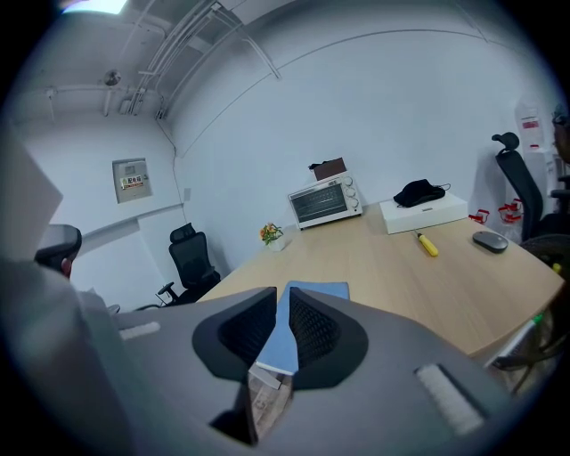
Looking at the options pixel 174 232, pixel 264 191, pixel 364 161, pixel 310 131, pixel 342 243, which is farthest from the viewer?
pixel 174 232

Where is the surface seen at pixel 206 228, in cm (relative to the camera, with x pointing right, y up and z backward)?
(-111.7, -6.8, -173.2)

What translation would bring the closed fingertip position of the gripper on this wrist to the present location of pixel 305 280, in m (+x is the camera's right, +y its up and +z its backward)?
(0.066, -0.114, -0.271)

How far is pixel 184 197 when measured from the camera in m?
1.623

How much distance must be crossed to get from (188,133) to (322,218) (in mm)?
1993

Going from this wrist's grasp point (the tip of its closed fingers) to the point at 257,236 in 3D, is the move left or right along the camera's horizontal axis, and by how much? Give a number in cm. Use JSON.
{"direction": "left", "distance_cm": 28.8}

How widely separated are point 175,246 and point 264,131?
5.226 ft

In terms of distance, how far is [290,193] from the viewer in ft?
2.736

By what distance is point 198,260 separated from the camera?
1360 mm

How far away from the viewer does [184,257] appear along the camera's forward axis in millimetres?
1340

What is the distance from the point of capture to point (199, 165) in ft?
4.691

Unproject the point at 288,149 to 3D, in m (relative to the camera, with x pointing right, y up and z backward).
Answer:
(0.018, 0.596, -1.001)

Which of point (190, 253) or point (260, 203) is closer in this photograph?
point (260, 203)

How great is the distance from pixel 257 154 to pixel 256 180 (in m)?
0.233

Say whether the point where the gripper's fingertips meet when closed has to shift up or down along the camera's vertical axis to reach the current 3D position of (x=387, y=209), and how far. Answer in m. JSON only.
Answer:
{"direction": "up", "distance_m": 0.108}

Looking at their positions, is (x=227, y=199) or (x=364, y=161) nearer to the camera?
(x=364, y=161)

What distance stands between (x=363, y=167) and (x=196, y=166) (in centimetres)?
182.8

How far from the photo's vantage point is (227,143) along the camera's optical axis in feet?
3.909

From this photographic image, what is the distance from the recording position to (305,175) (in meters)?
1.017

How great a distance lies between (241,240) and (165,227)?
41.34 inches

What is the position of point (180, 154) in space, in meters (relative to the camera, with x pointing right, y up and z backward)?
(-1.525, 1.000, -1.530)

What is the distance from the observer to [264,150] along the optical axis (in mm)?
1077

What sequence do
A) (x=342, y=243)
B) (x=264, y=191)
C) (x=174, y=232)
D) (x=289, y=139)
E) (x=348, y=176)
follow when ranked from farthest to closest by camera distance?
(x=174, y=232) > (x=264, y=191) > (x=289, y=139) > (x=348, y=176) > (x=342, y=243)

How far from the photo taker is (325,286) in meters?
0.312

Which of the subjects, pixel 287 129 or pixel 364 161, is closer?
pixel 364 161

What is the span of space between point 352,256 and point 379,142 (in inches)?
33.91

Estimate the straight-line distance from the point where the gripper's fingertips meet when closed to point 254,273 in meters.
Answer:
0.467
